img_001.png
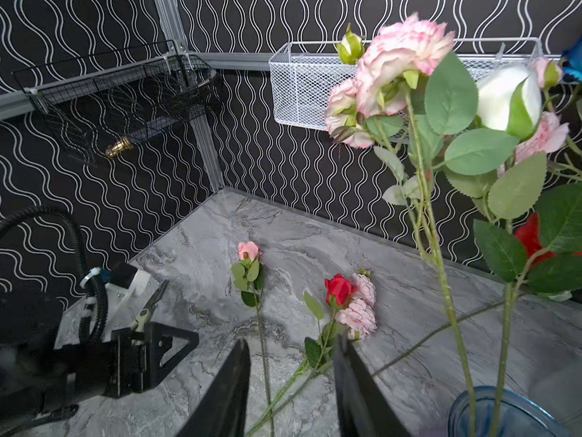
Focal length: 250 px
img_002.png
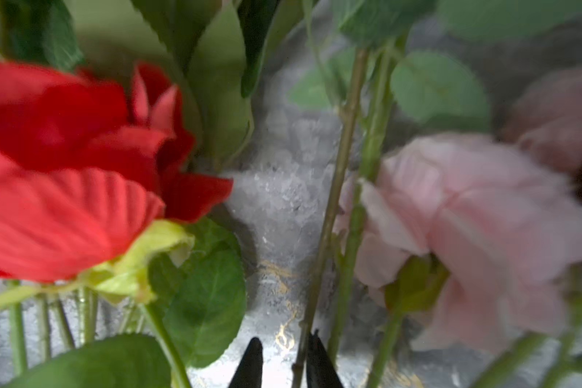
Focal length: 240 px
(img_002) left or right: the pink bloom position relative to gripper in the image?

right

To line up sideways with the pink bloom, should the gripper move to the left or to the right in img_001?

right

